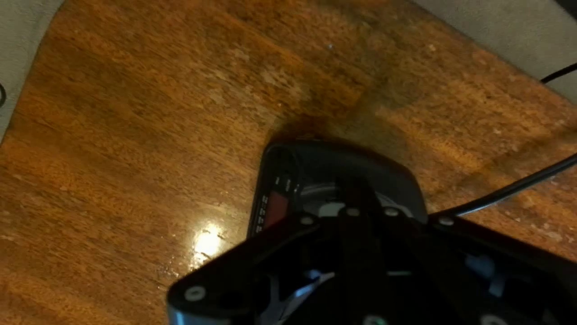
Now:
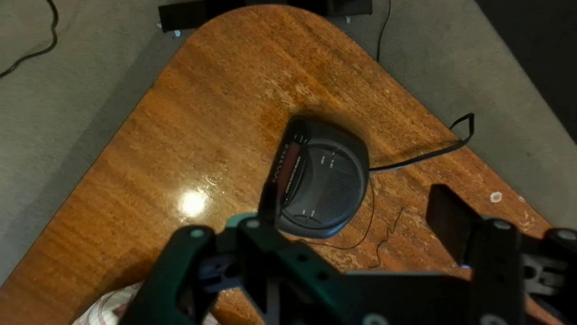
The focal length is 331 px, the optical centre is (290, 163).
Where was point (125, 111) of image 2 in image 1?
hidden
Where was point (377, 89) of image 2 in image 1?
[412, 48]
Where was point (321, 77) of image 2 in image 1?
[305, 47]
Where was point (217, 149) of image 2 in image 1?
[150, 213]
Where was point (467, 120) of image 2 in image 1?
hidden
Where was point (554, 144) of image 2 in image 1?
out of view
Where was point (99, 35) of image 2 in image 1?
hidden
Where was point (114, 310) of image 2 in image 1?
out of view
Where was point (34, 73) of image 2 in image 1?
out of view
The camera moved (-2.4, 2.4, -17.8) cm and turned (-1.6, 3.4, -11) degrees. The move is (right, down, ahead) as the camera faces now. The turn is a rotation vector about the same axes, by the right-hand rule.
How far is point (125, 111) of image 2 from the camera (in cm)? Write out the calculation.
Match in image 1: hidden, so can't triangulate
Depth ≈ 111.8 cm
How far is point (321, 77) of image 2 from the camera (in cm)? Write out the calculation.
Match in image 1: (305, 47)
Lens distortion: small
Corrected for the turn = (305, 47) rotated by (1.6, -3.4, 11) degrees = (308, 40)
Parallax in y = 40 - 77 = -37 px
Pixels from centre = 40 - 163 = -123 px
Depth = (focal length × move down - pixels from centre × move ahead) / parallax = (331 × 2.4 - (-123) × (-17.8)) / (-37) = (794.4 - 2189.4) / (-37) = -1395 / (-37) = 37.7 cm
